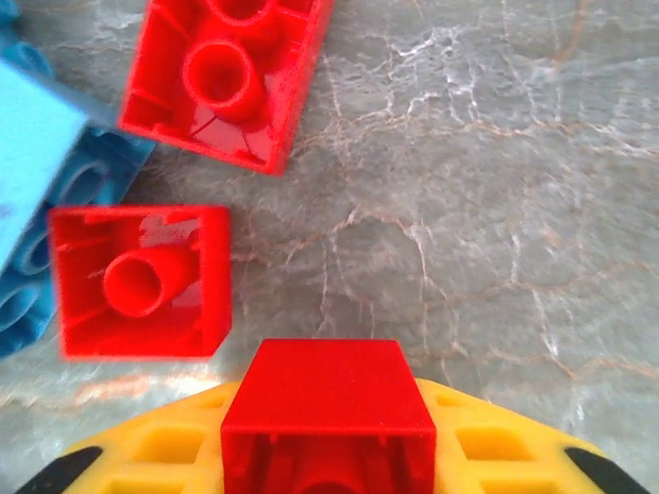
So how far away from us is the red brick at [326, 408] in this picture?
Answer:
67 mm
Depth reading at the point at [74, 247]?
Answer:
85 mm
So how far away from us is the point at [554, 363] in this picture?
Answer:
110 mm
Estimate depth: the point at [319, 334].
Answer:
109 mm
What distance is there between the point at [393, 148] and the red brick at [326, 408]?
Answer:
65 mm
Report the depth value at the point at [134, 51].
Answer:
101 mm
